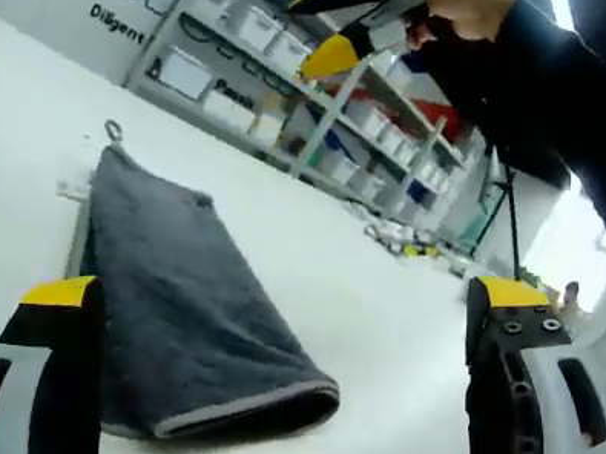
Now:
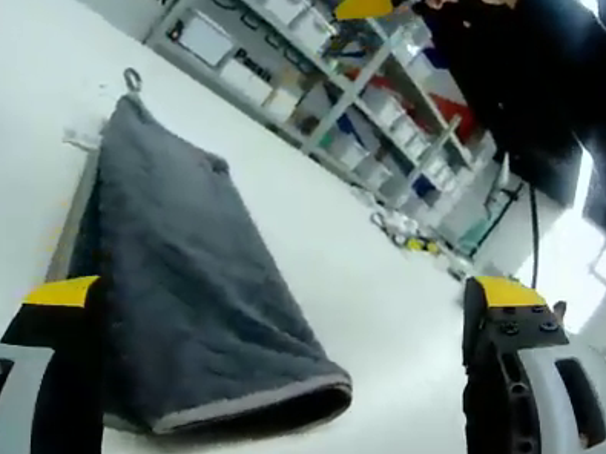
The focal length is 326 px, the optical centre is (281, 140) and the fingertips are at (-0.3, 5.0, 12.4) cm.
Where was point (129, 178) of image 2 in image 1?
[117, 221]
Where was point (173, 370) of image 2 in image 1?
[168, 383]
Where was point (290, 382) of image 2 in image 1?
[275, 388]
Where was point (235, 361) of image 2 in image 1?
[223, 372]
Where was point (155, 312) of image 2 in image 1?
[149, 335]
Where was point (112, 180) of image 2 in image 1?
[102, 225]
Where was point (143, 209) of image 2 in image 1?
[131, 247]
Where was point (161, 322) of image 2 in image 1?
[155, 344]
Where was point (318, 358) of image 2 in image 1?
[303, 366]
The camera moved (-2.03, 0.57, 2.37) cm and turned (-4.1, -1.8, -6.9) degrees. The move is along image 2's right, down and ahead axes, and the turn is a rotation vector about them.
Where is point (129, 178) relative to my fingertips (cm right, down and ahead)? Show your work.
Match in image 1: (117, 221)
Lens distortion: too large to triangulate
Depth by eye ≈ 23.1 cm
Right of the camera ≈ -11.7 cm
Down from the camera ≈ 2.9 cm
Offset = (right, down, depth) - fingertips = (-11.7, 2.9, 23.1) - (-0.3, 5.0, 12.4) = (-11.4, -2.1, 10.7) cm
Would closing now pinch that exact spot? no
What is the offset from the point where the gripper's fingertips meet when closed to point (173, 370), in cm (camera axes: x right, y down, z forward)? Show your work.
Match in image 1: (168, 383)
Lens distortion: too large to triangulate
Depth by eye ≈ 10.9 cm
Right of the camera ≈ -4.7 cm
Down from the camera ≈ 9.9 cm
Offset = (right, down, depth) - fingertips = (-4.7, 9.9, 10.9) - (-0.3, 5.0, 12.4) = (-4.4, 4.9, -1.5) cm
Would closing now pinch that exact spot? no
